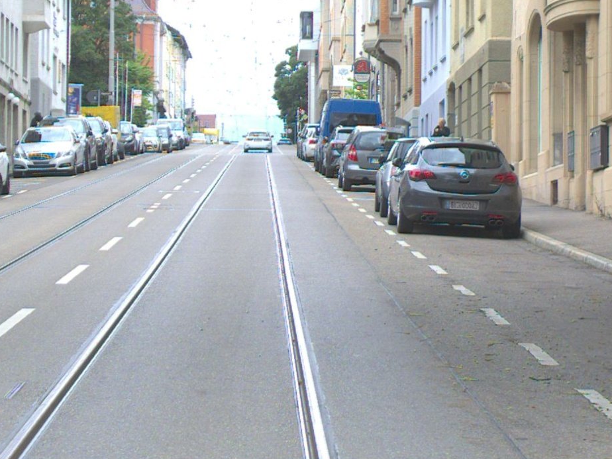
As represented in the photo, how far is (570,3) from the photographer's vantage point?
127 feet

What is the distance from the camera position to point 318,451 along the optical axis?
11026mm

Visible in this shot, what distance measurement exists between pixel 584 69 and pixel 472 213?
8061mm

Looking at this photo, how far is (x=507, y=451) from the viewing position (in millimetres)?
11147

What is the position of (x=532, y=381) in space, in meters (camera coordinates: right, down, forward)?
(1.43, 0.95, 14.35)

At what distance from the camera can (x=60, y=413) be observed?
1228 centimetres

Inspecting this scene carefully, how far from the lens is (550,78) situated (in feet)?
155

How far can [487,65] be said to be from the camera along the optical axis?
58742mm

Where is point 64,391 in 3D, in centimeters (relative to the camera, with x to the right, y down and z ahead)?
(-144, 95, 1350)

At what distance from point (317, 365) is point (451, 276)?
8.45m

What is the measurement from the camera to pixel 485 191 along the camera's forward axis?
3292 centimetres

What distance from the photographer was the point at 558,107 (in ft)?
154

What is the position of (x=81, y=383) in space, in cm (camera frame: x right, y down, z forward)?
(-137, 93, 1387)

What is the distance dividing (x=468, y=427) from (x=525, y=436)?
0.33 meters

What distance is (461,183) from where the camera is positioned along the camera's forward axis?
33.0m
